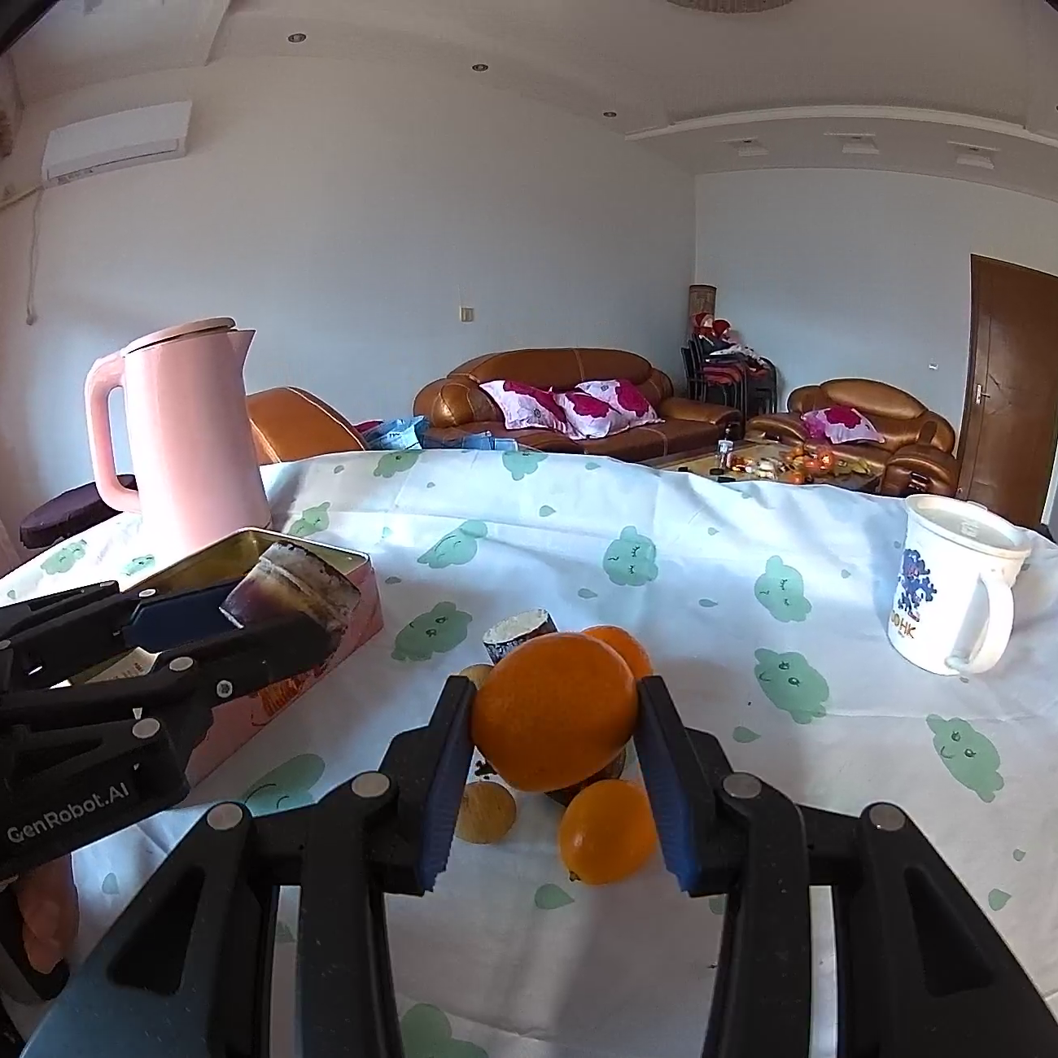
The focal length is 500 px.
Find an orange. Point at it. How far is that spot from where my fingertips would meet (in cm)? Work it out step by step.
Where the fingertips would meet: at (555, 698), depth ≈ 12.9 cm
Orange: at (556, 706), depth ≈ 10.2 cm
Ahead = object depth − fingertip depth = 10.2 − 12.9 = -2.7 cm
Right of the fingertips ≈ 0.0 cm
Down from the fingertips ≈ -0.6 cm
Straight-line distance = √(ahead² + right² + down²) = √((-2.7)² + 0.0² + (-0.6)²) = 2.8 cm
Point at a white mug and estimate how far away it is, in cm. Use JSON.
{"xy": [963, 556], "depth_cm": 21.6}
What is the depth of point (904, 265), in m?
2.660
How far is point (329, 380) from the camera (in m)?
2.331
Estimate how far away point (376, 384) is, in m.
2.520
